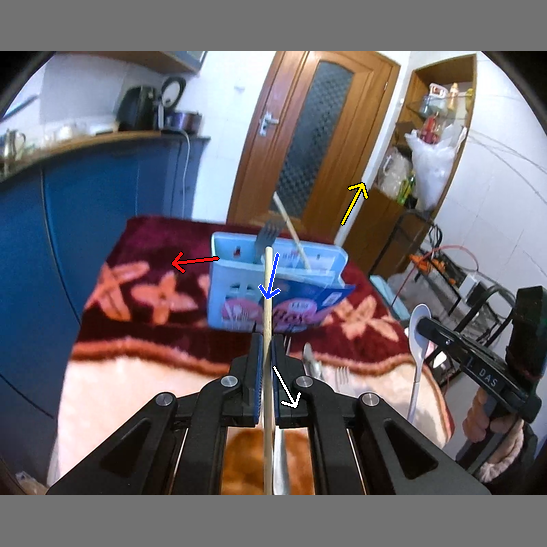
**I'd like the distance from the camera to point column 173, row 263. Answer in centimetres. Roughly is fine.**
Approximately 34 centimetres.

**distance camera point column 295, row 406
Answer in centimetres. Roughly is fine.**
Somewhere near 7 centimetres.

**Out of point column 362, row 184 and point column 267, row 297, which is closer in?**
Point column 267, row 297 sits closer.

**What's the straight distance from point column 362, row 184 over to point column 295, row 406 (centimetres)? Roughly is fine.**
Straight line: 163 centimetres.

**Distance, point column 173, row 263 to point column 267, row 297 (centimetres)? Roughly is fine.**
Close to 27 centimetres.

